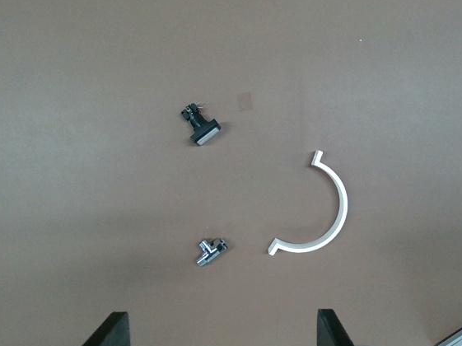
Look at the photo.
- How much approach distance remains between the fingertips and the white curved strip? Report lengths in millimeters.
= 387
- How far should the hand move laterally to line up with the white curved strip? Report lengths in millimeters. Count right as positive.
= 67
